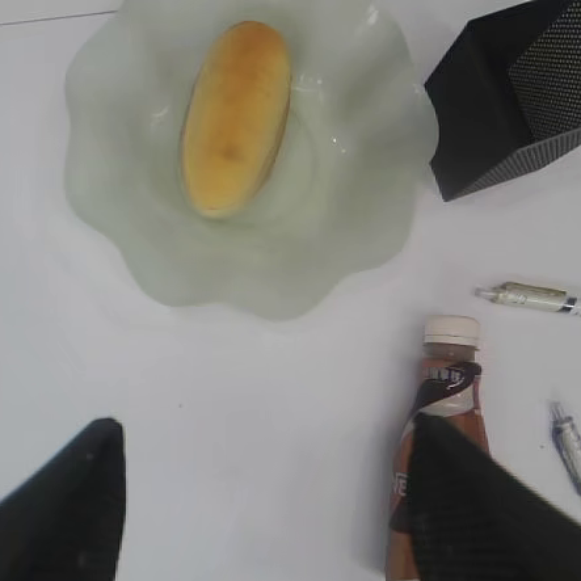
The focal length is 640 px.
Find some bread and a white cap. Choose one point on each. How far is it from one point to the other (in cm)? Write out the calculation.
Bread: pixel (232, 137), depth: about 36.0 cm
White cap: pixel (457, 331), depth: about 38.1 cm
Difference in the image plane: about 17.1 cm
Depth difference = 38.1 - 36.0 = 2.1 cm
Distance = sqrt(difference in the image plane^2 + depth difference^2) = sqrt(17.1^2 + 2.1^2) = 17.2 cm
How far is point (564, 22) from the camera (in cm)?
35.5
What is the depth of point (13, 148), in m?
0.421
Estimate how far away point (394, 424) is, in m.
0.414
